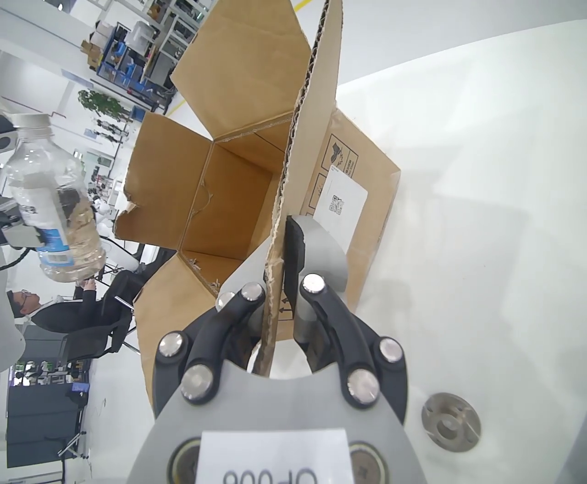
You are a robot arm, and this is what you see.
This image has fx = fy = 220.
I'm wondering how far the small metal disc at 450,422 is from the point at 150,95. (Unit: mm) Return JSON. -> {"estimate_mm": 5799}
I'm wondering how far the point at 135,277 is from the point at 446,326. (Unit: mm) Return JSON. -> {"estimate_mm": 2423}
I'm wondering how far the point at 360,57 is from the point at 362,327. (Unit: mm) Return JSON. -> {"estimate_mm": 1607}
I'm wondering how far the point at 158,129 is from the point at 296,156. (Unit: mm) Return JSON. -> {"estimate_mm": 332}
Is the gap between the camera and the point at 158,129 smaller than 530 mm? Return JSON. -> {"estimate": true}
Where along the depth axis is the point at 362,327, counting from the camera? (Unit: mm) Return JSON. -> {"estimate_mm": 75}
What's the distance to the small metal disc at 450,422 from the camera position? (Unit: mm) Return JSON. -> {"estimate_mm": 206}
How much more depth does the point at 150,95 have than the point at 360,57? (Unit: mm) Return JSON. -> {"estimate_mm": 3014}
